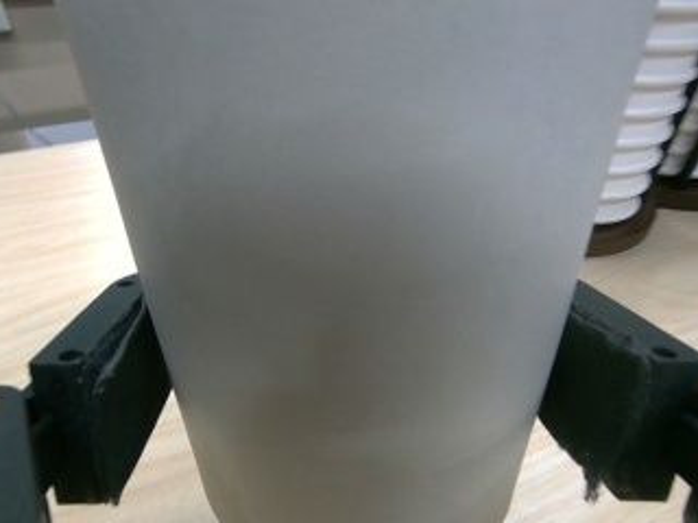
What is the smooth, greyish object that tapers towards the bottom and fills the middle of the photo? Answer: A cup
How far off is pixel [494, 458] from whoever took this picture? Answer in a sentence. Answer: The z-distance from the camera to pixel [494, 458] is 7.6 centimeters.
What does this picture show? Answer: A close-up of a greyish cup between two black gripper jaws above a pale wood-grain surface, with stacks of white ribbed items behind it on the right.
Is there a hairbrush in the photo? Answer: No, there is no hairbrush in the photo.
